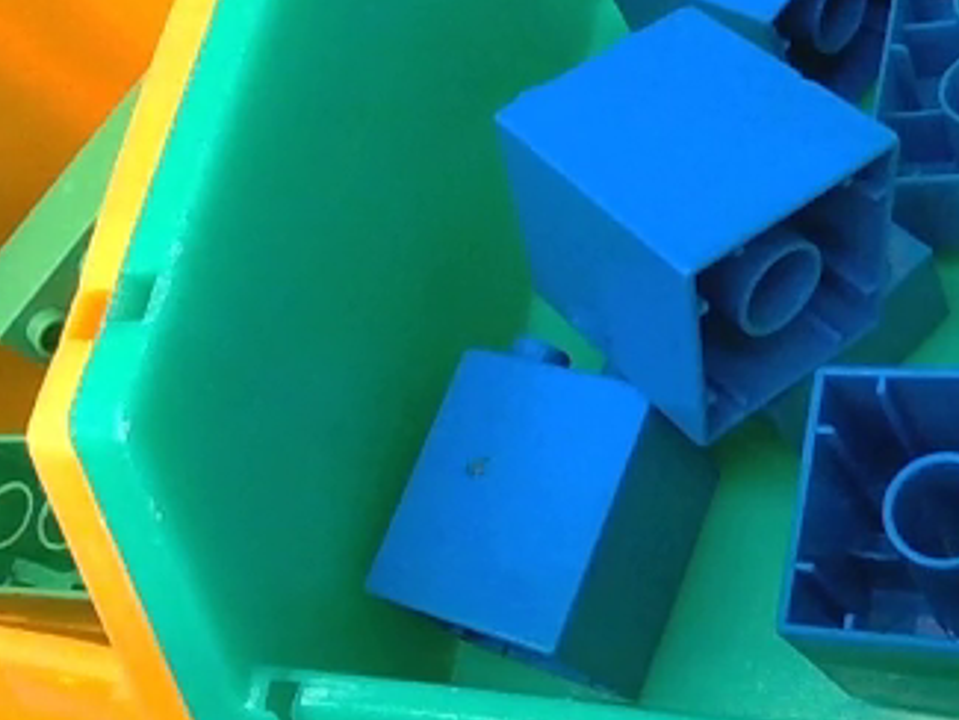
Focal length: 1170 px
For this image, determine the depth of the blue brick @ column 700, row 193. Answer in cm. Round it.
13
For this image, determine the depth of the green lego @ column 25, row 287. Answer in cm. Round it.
22
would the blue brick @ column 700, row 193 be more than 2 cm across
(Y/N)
Y
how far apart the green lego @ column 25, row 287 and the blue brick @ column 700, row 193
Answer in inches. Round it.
6
